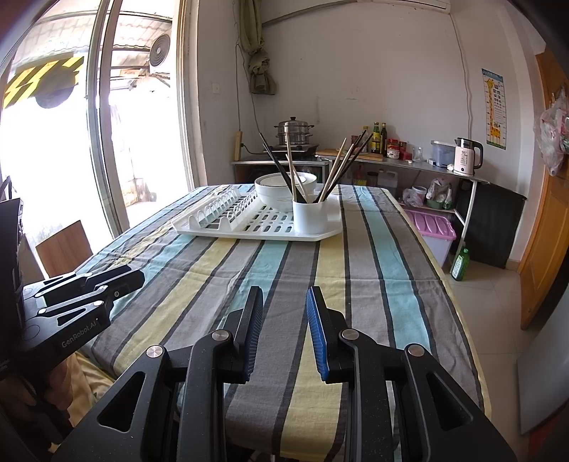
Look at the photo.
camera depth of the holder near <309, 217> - 40.1 centimeters
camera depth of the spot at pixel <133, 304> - 26.4 centimeters
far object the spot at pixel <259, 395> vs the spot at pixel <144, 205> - the spot at pixel <144, 205>
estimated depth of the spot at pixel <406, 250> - 36.3 centimeters
